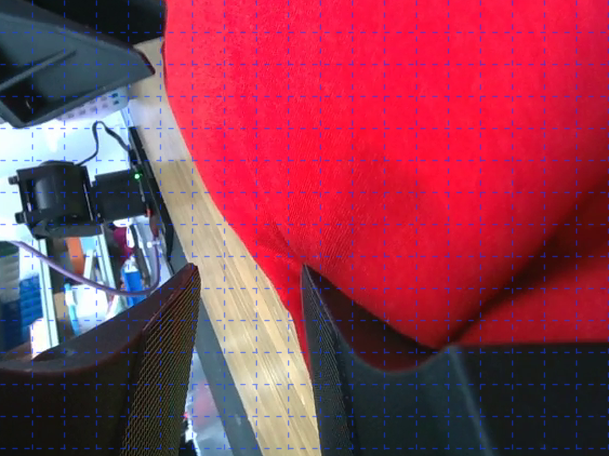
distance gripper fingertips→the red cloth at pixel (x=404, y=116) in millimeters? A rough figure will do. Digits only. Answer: 78
